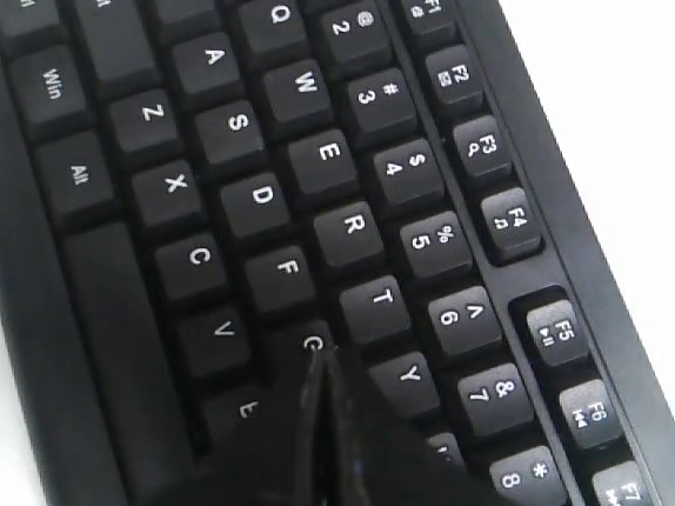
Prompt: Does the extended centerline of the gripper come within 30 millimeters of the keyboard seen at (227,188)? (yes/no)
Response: no

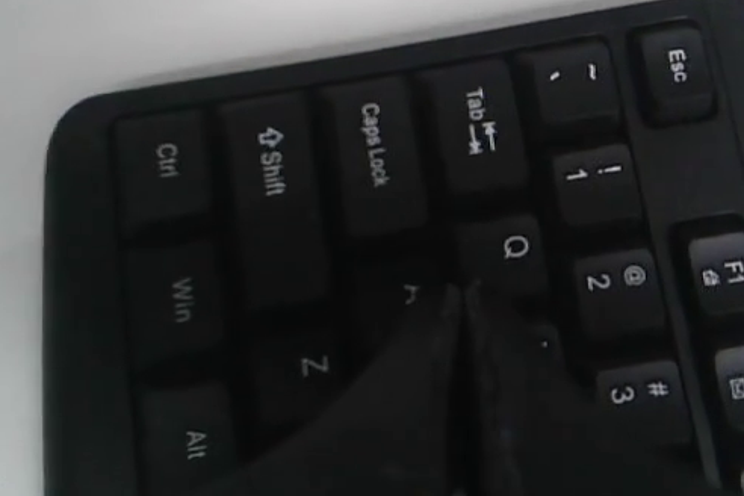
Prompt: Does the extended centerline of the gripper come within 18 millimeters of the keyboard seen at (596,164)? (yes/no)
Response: no

